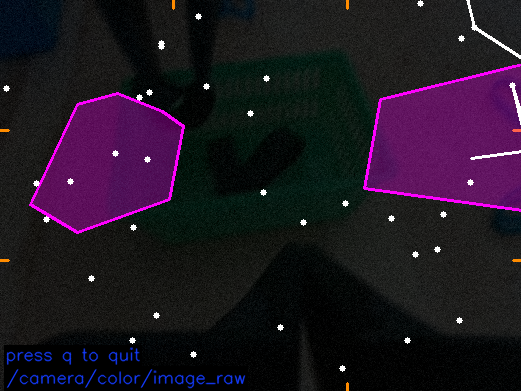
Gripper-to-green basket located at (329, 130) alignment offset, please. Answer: Right 0.032 metres; up 0.010 metres
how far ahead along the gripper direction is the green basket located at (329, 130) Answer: 0.166 metres
